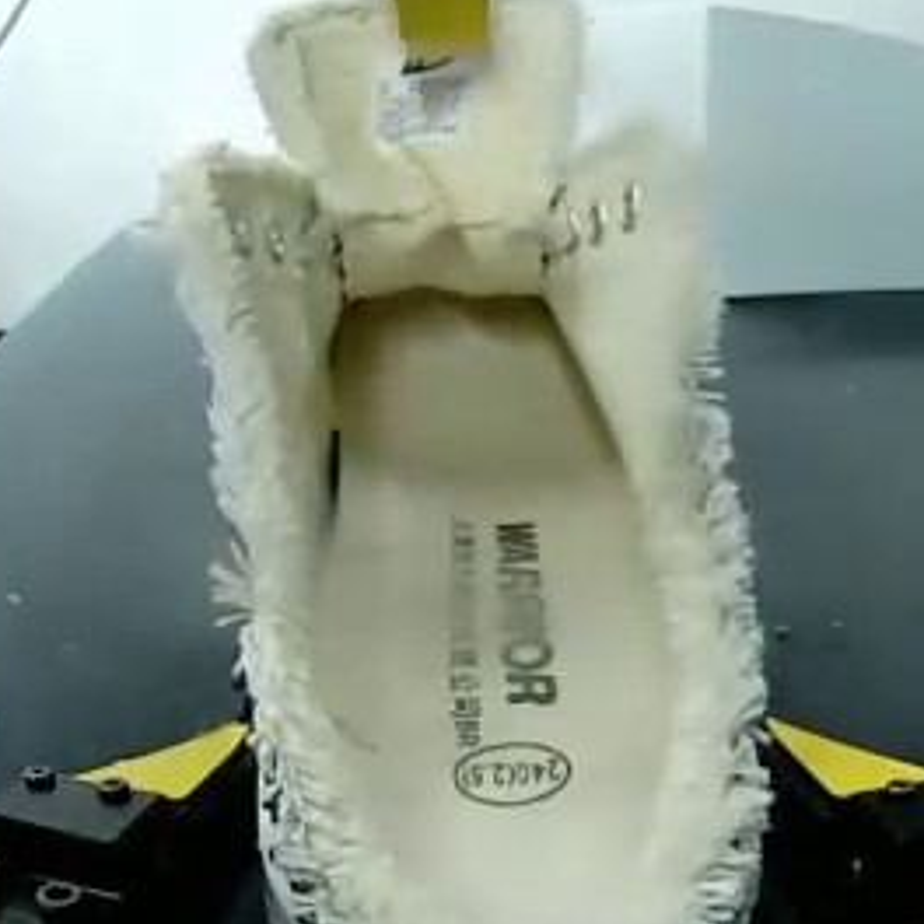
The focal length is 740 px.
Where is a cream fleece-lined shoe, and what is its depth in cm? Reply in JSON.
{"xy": [453, 803], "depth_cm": 10.3}
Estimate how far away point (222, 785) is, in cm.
9.0
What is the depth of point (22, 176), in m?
1.260
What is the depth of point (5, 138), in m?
1.204
